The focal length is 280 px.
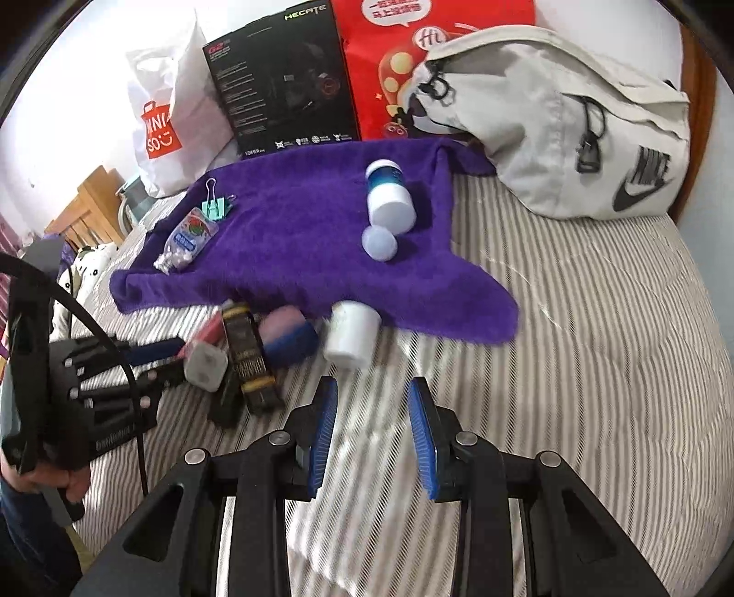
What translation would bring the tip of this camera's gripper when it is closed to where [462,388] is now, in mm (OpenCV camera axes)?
(51, 8, 25)

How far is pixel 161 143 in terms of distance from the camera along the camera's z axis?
292 millimetres

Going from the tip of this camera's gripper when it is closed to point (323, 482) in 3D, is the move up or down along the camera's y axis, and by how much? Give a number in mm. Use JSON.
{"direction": "down", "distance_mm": 57}

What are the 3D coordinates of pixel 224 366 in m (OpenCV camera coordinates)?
(-0.098, 0.036, 0.165)

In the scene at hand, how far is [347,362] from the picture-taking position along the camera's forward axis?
16.1cm

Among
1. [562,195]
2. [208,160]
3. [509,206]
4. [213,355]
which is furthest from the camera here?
[208,160]

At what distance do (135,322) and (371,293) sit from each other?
0.904 feet

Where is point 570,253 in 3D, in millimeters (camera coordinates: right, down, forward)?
(172, -51, 197)

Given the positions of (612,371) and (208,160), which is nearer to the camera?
(612,371)

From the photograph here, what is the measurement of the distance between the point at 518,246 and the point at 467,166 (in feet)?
0.38

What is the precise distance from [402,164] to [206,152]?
33.2cm

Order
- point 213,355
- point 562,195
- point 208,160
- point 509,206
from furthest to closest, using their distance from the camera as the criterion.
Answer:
point 208,160 → point 509,206 → point 562,195 → point 213,355

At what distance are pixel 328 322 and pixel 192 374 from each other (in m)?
0.10

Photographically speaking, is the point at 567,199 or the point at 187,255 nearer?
the point at 567,199

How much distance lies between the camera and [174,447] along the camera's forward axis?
0.493 ft

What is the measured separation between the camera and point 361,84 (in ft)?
0.86

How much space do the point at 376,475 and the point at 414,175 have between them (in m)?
0.27

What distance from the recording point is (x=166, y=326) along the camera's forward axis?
0.22m

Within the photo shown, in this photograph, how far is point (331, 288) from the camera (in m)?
0.17

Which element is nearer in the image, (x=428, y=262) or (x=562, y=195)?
(x=428, y=262)

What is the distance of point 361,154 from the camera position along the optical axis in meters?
0.28

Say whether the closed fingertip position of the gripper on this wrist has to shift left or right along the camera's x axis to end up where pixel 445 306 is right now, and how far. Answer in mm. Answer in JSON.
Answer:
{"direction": "right", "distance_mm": 40}

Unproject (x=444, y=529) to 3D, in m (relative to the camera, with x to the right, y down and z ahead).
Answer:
(0.037, 0.112, 0.110)

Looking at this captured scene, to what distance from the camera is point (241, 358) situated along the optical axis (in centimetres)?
16.6

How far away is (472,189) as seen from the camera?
0.26 m

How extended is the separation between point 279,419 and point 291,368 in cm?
3.5

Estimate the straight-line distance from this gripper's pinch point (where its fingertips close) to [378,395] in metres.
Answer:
0.03
